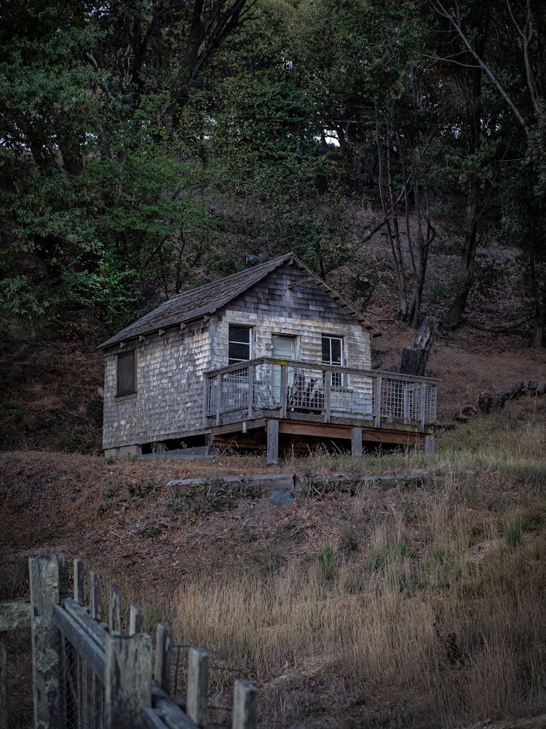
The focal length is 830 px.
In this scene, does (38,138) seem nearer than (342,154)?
Yes

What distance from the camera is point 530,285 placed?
125ft

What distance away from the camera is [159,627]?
11.4ft

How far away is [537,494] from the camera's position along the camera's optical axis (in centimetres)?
1412

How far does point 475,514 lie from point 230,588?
16.5ft

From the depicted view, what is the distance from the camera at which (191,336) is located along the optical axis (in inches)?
895

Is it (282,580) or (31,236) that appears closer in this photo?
(282,580)

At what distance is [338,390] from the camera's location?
2222 centimetres

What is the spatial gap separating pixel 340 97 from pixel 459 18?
7544 millimetres

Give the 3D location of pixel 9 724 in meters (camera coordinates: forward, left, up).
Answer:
(6.52, 2.07, -2.83)

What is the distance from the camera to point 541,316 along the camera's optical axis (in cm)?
3806

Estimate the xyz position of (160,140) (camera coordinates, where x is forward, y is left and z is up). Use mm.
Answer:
(36969, 5011, 9973)

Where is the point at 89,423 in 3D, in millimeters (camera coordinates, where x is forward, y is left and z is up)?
(27750, 6122, -1984)

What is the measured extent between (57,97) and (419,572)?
18281 mm

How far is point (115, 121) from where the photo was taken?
35125 mm

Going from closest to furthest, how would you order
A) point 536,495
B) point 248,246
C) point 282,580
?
1. point 282,580
2. point 536,495
3. point 248,246

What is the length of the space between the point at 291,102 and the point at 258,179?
8.79 meters

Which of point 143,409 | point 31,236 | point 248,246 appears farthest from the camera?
point 248,246

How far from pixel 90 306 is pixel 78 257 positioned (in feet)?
11.2

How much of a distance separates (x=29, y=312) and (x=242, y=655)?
67.4 feet

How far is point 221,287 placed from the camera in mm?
24906

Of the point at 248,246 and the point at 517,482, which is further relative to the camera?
the point at 248,246

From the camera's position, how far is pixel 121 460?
19.9 m
